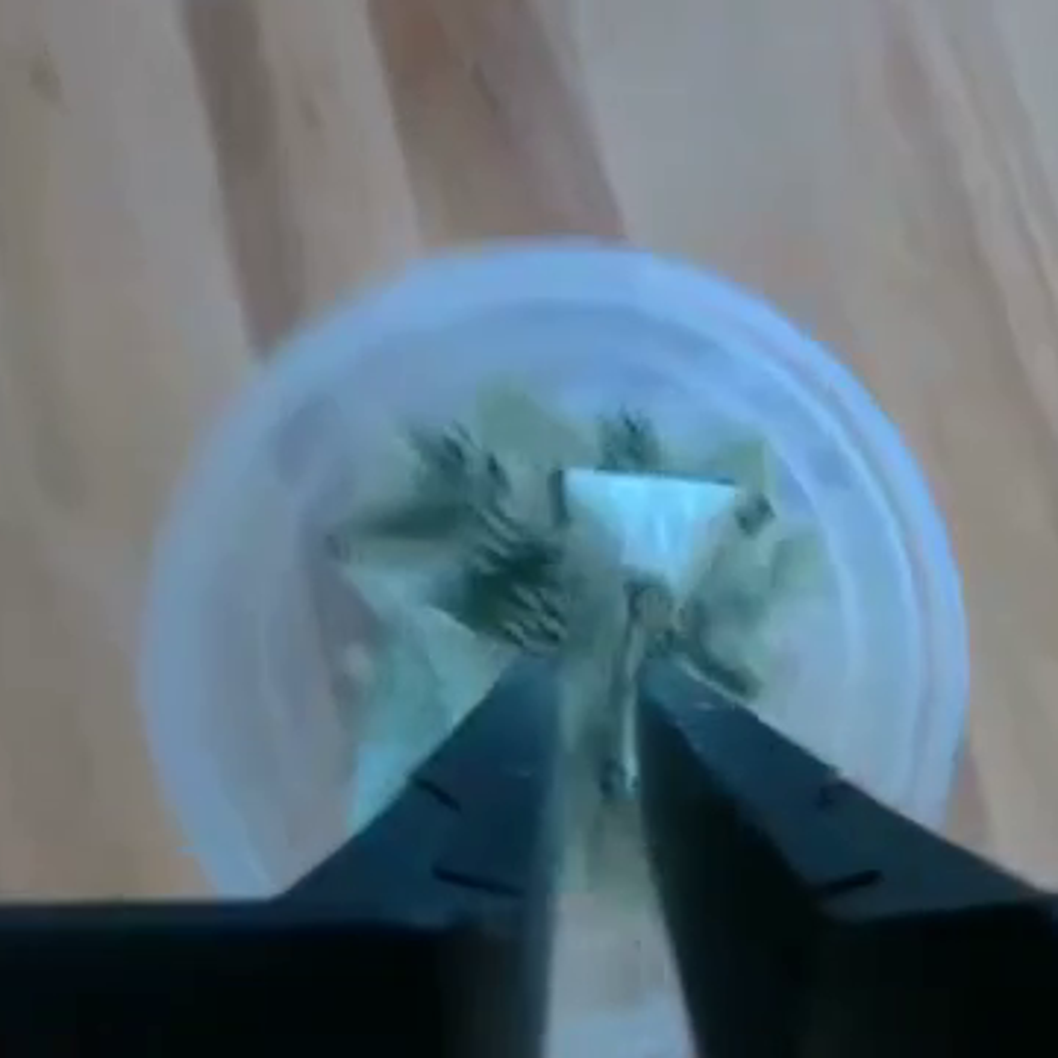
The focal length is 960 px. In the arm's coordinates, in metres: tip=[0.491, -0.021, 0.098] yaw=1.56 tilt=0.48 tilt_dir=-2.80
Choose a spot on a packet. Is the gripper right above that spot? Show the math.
Packet: pixel (653, 536)
Going straight down, the gripper lands at: (646, 658)
Error right in the image ≈ 0.004 m
Error up in the image ≈ 0.020 m
Image right, in the arm's axes = (cos(yaw), sin(yaw)) = (cos(1.56), sin(1.56)) = (0.011, 1.000)
Image up, in the arm's axes = (-sin(yaw), cos(yaw)) = (-1.000, 0.011)
Move = error right × image right + error up × image up = 0.004 × (0.011, 1.000) + 0.020 × (-1.000, 0.011) = (-0.020, 0.004) m
Target = tip + move = (0.491, -0.021) + (-0.020, 0.004) = (0.471, -0.017) m
Length of the move = √((-0.020)² + 0.004²) = 0.02040 m
Lined up (within 0.02 m)? 0.02040 ≥ 0.02, so no
